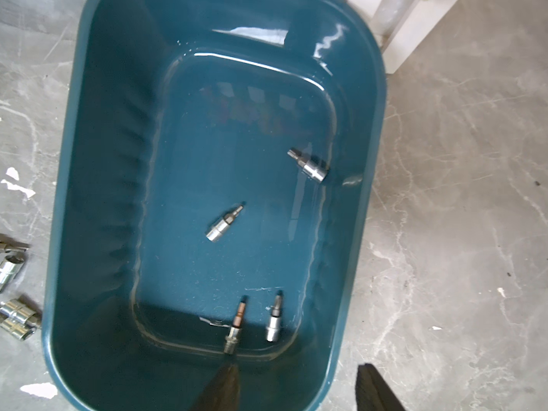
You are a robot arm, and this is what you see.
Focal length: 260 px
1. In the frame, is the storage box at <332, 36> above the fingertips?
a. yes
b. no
a.
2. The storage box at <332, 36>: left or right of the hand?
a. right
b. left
a.
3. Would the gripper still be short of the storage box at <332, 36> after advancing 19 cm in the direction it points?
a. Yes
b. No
b.
